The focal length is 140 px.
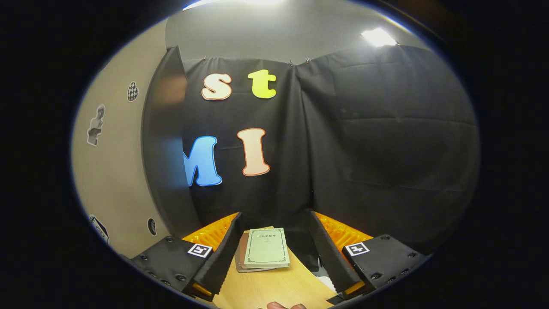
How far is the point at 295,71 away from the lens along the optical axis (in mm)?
840

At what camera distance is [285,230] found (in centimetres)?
84.3

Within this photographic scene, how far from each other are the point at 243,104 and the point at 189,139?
39.5cm

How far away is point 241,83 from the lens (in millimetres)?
740

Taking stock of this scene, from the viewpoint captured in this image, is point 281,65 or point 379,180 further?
point 281,65

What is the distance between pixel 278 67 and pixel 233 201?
3.614 ft

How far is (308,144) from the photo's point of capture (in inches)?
30.18

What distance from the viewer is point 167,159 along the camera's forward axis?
1.008 ft

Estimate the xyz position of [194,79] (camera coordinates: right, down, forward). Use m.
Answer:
(-0.500, -0.550, 0.596)

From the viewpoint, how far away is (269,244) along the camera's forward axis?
46.3 cm

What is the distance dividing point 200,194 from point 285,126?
2.226 ft

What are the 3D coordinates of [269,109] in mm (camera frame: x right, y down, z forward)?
(-32, -342, 806)

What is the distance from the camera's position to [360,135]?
21.65 inches

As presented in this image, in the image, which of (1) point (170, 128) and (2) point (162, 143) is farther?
(1) point (170, 128)

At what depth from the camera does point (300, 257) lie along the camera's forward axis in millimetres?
794

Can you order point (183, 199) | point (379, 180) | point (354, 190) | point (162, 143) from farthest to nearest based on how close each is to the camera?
point (354, 190)
point (379, 180)
point (183, 199)
point (162, 143)

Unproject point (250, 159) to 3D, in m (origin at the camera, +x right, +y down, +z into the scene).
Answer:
(-0.142, 0.010, 0.768)

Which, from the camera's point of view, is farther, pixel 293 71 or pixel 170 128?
pixel 293 71

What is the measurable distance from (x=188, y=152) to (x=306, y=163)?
664 mm

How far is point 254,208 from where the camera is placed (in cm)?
77.8

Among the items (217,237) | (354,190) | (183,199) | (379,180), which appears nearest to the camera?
(217,237)

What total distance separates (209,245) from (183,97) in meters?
0.608

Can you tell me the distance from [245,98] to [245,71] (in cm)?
25.5
